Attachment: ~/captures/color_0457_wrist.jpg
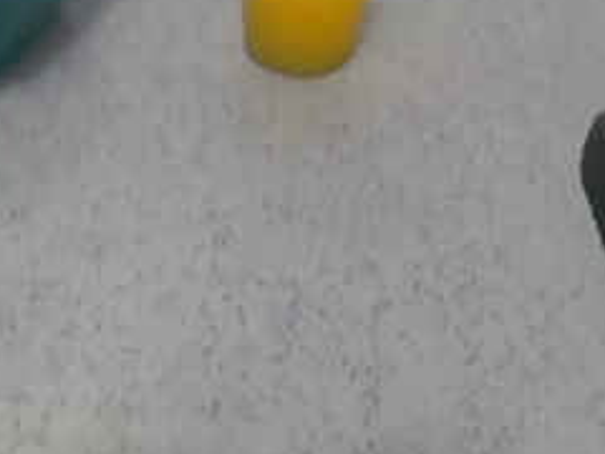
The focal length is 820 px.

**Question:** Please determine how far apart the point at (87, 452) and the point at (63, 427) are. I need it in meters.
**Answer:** 0.015 m

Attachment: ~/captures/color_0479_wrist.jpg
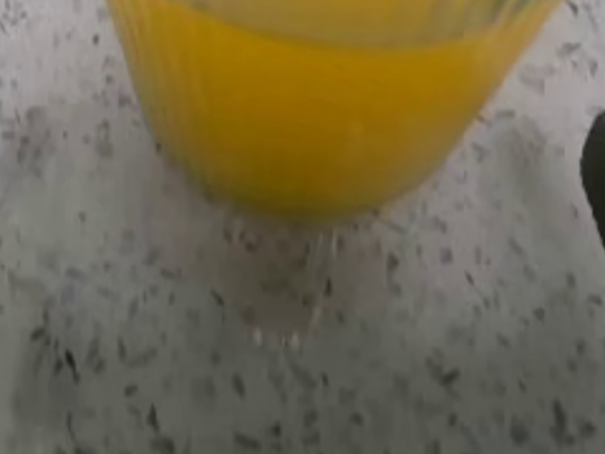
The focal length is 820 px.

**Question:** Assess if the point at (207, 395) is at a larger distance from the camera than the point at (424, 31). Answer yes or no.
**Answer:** yes

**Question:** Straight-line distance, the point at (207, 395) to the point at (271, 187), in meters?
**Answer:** 0.038 m

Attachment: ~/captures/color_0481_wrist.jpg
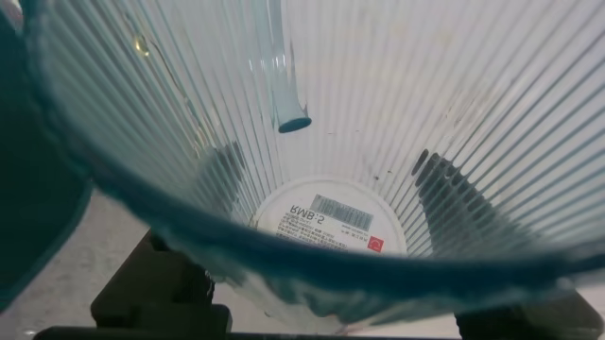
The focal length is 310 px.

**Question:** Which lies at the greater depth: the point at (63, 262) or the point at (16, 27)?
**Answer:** the point at (63, 262)

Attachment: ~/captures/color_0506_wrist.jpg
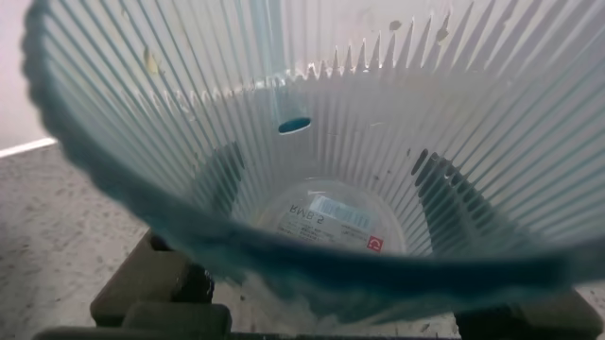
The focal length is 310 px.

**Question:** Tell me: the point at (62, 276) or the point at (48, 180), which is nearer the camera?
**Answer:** the point at (62, 276)

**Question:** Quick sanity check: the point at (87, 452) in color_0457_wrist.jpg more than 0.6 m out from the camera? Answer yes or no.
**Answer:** no

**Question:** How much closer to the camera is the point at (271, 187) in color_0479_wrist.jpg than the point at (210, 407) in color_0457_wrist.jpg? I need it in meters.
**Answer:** 0.199 m

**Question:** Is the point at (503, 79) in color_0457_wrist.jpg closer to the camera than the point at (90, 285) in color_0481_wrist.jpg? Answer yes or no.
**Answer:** no

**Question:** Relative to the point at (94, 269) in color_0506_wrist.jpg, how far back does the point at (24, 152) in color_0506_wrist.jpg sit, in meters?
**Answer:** 0.040 m

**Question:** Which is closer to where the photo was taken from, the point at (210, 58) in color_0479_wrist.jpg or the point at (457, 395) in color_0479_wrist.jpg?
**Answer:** the point at (210, 58) in color_0479_wrist.jpg

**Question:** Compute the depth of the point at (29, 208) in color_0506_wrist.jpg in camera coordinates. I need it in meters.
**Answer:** 0.188 m

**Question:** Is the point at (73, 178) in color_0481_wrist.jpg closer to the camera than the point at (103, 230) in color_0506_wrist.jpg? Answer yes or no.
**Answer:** yes

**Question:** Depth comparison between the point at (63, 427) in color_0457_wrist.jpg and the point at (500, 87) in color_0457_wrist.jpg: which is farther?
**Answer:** the point at (500, 87) in color_0457_wrist.jpg

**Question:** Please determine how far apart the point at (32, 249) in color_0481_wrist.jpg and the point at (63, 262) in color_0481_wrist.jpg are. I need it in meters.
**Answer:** 0.103 m

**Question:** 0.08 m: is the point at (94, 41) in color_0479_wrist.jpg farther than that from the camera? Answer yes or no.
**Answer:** yes

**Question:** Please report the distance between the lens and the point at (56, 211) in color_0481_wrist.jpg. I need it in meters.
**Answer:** 0.150 m

